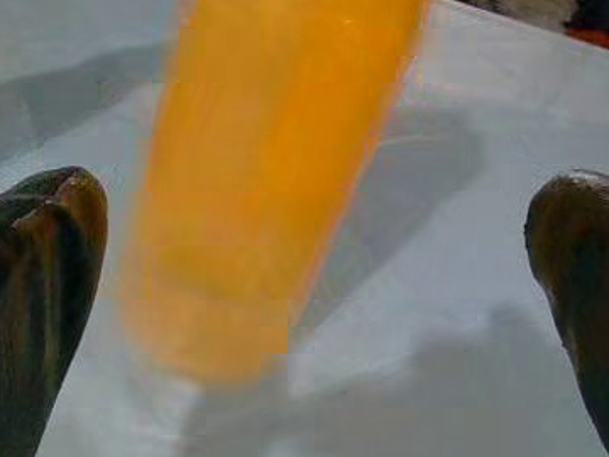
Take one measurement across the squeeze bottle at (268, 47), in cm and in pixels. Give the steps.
Actual size ≈ 5.3 cm
Edges: (182, 21), (399, 88)
Apparent size = √((399 − 182)² + (88 − 21)²) = 227 px
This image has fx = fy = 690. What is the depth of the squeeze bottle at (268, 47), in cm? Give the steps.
Distance from the camera = focal length × actual size ÷ apparent size = 690 × 5.3 ÷ 227 = 16.1 cm
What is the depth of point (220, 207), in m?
0.17
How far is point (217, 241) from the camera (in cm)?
17.1
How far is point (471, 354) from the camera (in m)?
0.23
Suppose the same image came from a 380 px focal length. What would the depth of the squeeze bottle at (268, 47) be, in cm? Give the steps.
Distance from the camera = focal length × actual size ÷ apparent size = 380 × 5.3 ÷ 227 = 8.9 cm
